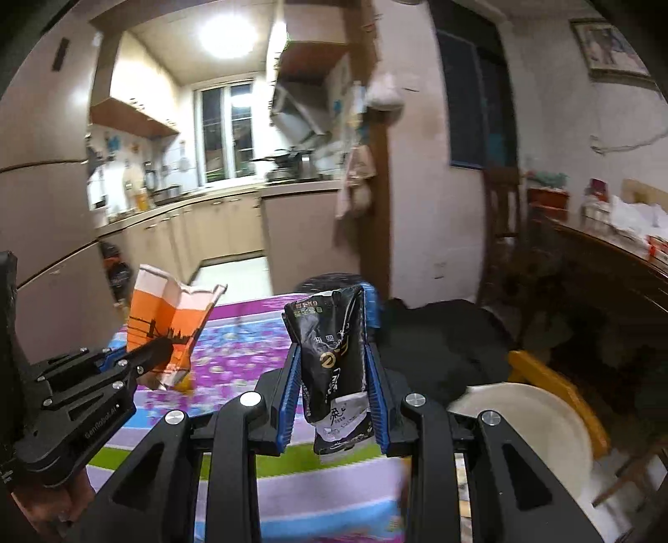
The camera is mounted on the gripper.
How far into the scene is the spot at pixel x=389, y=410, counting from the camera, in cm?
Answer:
7 cm
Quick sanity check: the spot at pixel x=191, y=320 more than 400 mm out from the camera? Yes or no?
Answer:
no
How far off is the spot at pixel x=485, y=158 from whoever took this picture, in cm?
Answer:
127 cm
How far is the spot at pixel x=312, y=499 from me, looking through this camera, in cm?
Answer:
22 cm
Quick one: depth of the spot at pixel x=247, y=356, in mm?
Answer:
464 mm
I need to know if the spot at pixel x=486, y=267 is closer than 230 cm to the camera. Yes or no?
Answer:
yes
